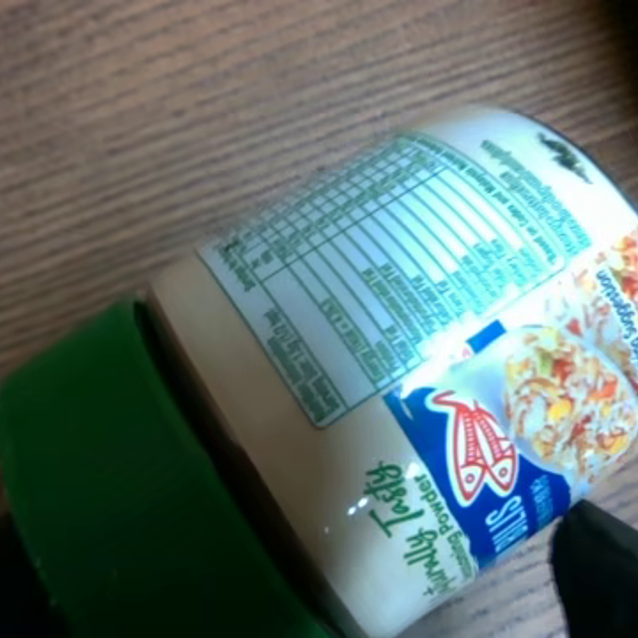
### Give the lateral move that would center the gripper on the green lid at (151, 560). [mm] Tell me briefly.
Roughly 18 mm to the left for the green lid at (151, 560).

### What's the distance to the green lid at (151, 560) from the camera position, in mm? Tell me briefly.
64 mm, roughly.

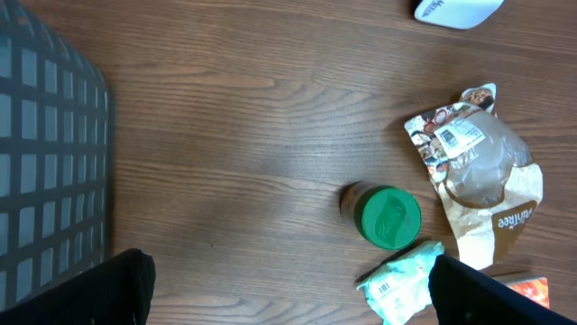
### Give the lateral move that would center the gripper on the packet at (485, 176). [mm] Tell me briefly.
Roughly 242 mm to the right for the packet at (485, 176).

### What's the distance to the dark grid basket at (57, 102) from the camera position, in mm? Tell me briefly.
221 mm, roughly.

